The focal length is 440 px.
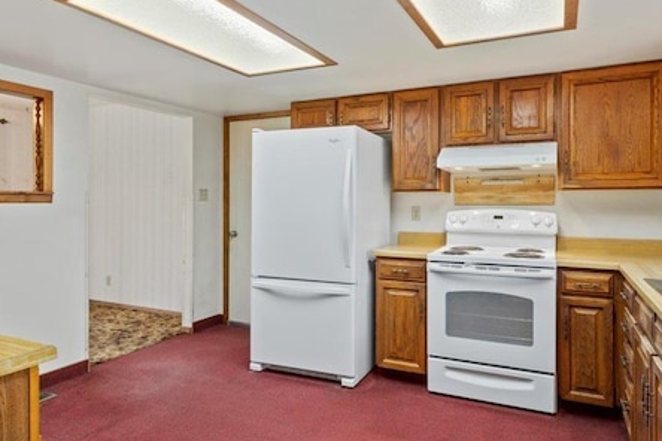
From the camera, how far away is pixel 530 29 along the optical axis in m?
2.08

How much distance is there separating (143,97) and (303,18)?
7.38ft

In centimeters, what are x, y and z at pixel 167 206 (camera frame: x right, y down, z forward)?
(-171, -16, 487)

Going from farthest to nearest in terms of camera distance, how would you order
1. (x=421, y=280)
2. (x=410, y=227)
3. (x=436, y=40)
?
(x=410, y=227) > (x=421, y=280) > (x=436, y=40)

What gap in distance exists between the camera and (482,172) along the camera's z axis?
3.24 metres

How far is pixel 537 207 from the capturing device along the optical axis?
10.3ft

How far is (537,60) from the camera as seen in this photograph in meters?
2.55

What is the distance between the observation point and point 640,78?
2.52 metres

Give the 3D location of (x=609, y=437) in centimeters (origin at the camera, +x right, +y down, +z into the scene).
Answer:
(150, 117, 233)

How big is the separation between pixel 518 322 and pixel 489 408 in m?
0.55

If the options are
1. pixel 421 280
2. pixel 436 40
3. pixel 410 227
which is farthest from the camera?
pixel 410 227

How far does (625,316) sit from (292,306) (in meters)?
2.09

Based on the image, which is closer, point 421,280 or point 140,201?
point 421,280

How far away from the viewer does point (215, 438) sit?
250 centimetres

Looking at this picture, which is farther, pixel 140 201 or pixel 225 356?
pixel 140 201

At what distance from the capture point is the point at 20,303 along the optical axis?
10.2 feet

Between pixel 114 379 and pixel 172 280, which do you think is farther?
pixel 172 280

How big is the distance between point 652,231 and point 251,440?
2829mm

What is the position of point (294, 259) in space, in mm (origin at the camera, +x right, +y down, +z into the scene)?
(-249, 276, 3234)

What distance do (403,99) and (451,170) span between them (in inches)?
26.1

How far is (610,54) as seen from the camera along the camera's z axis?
2.39 metres

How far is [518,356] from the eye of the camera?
2.66 m

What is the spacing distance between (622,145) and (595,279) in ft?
2.90
